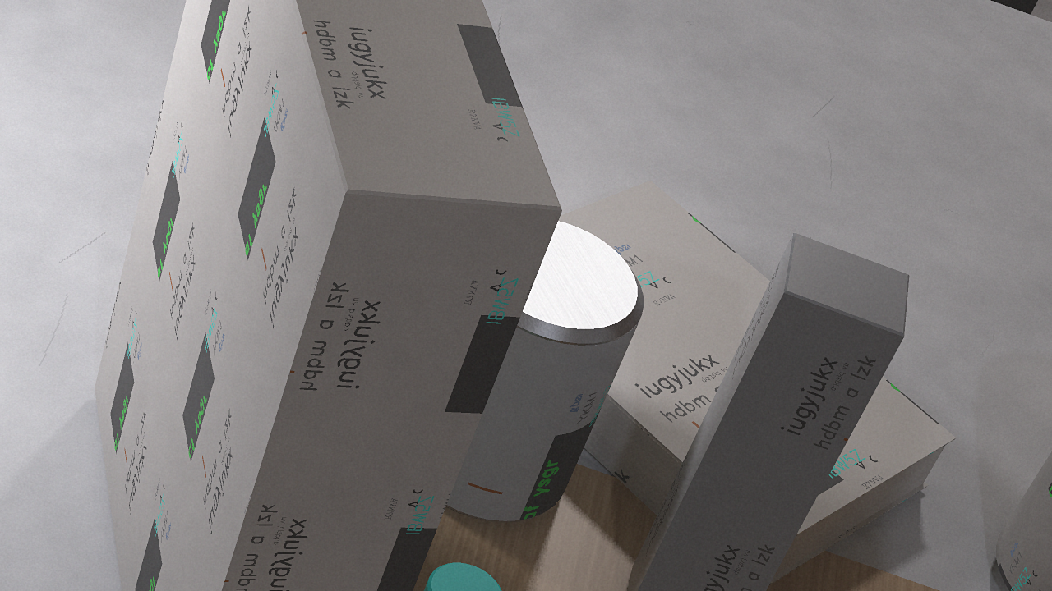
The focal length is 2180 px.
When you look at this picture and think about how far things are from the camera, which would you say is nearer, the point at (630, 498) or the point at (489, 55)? The point at (489, 55), by the look of it.
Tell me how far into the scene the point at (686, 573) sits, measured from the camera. It's about 85.1 cm away.
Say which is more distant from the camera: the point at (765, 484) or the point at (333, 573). The point at (765, 484) is more distant.
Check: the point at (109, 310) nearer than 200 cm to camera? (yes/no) Yes.
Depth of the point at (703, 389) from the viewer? The camera is 95.6 cm from the point at (703, 389).
